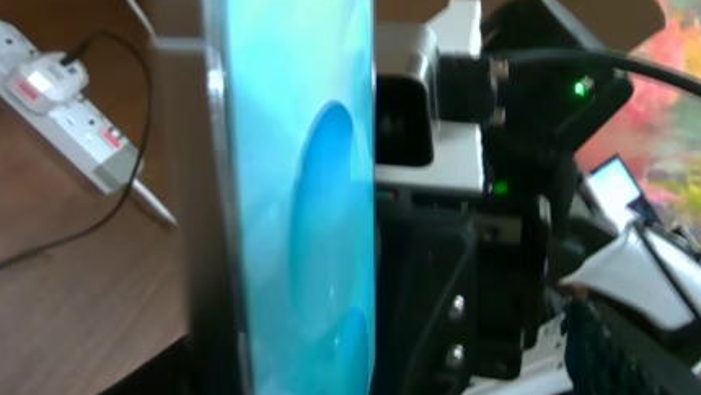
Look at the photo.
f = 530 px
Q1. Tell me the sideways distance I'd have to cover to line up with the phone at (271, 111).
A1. left: 1.8 cm

